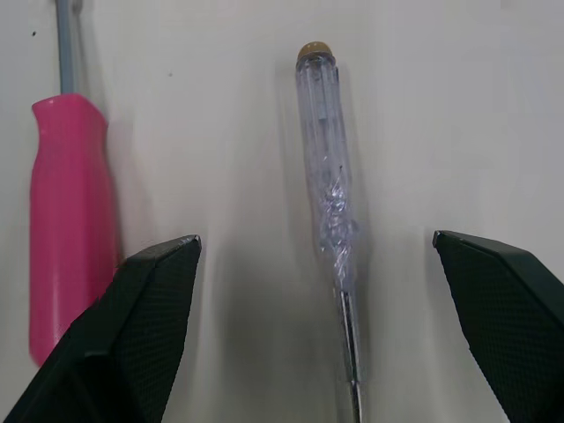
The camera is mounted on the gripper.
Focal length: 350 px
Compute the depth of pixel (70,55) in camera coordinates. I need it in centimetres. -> 13.5
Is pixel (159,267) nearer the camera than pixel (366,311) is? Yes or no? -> Yes.
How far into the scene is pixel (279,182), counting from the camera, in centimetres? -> 11.8
